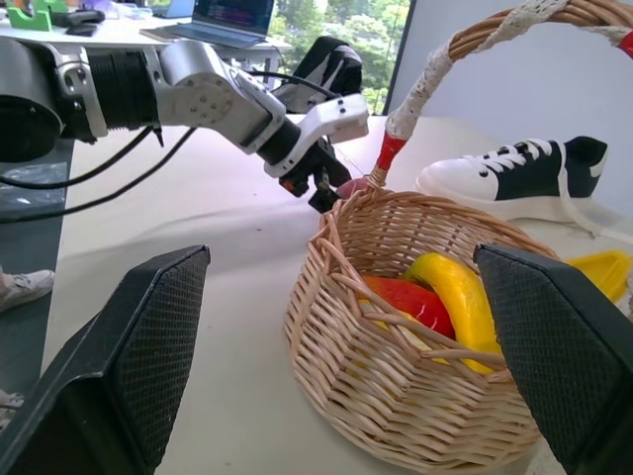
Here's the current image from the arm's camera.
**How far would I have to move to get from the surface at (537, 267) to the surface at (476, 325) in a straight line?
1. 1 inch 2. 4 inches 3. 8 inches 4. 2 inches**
3

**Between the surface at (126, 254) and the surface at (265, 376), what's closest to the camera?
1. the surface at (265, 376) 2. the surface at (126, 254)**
1

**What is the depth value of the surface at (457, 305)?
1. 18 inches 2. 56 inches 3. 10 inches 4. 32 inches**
3

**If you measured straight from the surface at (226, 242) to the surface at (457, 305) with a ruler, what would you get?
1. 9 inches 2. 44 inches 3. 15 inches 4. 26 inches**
1

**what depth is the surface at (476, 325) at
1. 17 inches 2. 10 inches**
2

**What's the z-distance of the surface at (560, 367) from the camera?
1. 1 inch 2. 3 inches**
2

